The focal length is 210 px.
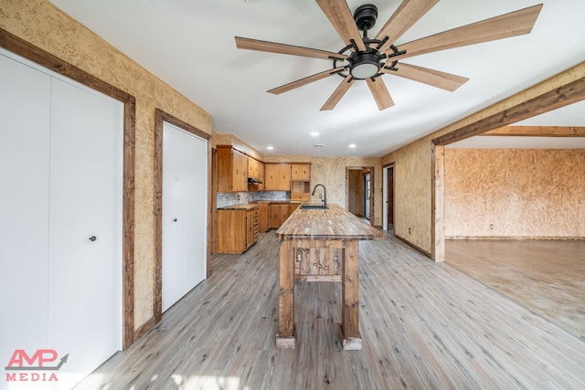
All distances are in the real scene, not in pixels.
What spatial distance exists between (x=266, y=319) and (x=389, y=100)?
2.49 meters

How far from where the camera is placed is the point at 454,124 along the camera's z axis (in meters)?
3.50

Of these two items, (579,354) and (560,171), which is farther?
(560,171)

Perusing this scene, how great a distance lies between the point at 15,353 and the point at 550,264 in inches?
262

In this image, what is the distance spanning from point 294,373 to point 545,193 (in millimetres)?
8266

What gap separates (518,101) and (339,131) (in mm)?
2424

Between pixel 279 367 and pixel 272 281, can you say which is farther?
pixel 272 281

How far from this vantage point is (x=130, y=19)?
1.42m

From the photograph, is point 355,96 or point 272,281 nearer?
point 355,96

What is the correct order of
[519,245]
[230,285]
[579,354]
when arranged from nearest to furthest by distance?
[579,354] → [230,285] → [519,245]

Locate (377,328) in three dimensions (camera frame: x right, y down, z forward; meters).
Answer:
(0.82, 1.28, 1.99)

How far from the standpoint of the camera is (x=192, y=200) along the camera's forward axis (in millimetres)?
2812

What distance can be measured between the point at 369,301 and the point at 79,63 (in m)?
3.42

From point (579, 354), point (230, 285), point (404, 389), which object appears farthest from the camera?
point (230, 285)

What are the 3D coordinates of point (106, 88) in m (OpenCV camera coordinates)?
(-1.44, -0.83, 1.61)

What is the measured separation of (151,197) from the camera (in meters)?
2.07

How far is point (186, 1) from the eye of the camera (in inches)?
49.8

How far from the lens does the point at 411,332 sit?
193cm

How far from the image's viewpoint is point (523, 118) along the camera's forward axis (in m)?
2.47

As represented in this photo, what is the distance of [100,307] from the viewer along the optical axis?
161 centimetres

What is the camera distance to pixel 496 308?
7.59ft

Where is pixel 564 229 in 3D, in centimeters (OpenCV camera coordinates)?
(750, 96, 571)

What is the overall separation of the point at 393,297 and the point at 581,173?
770 cm
